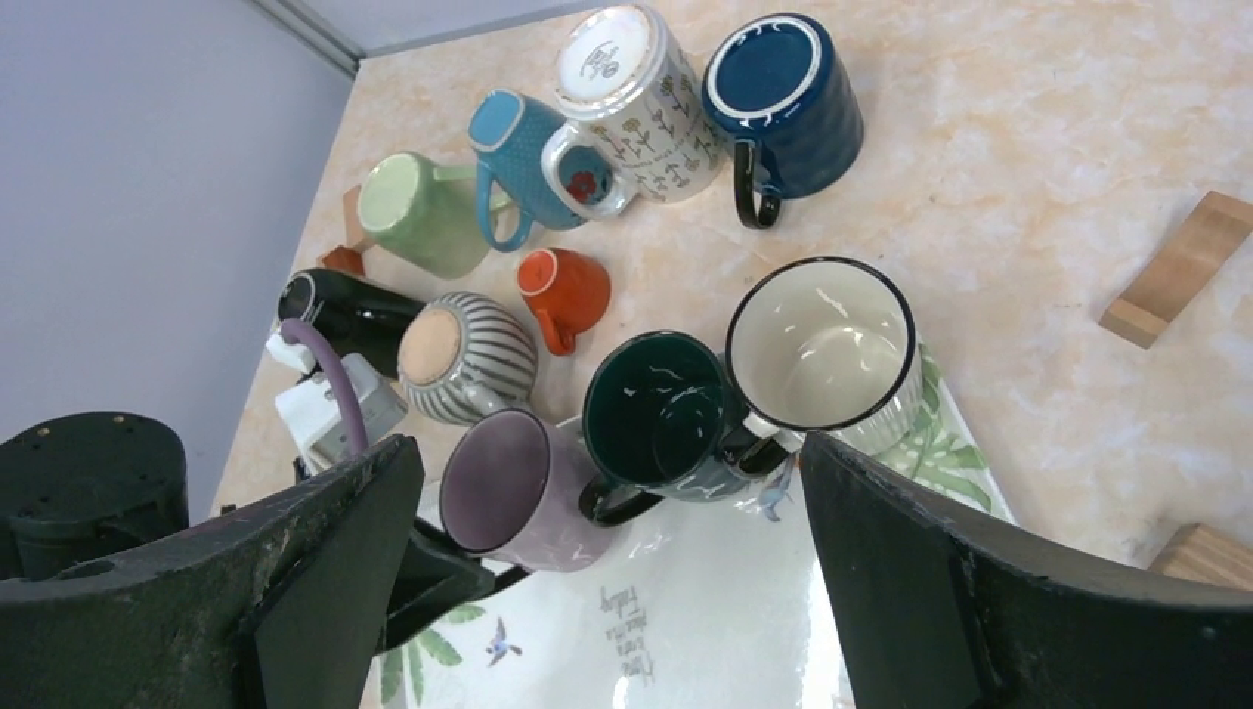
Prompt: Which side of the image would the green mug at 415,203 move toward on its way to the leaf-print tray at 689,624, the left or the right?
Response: Right.

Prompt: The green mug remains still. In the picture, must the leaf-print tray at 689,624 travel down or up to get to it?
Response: Up.

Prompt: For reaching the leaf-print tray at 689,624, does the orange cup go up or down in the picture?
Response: Down.

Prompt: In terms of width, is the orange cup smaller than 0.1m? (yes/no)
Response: Yes.

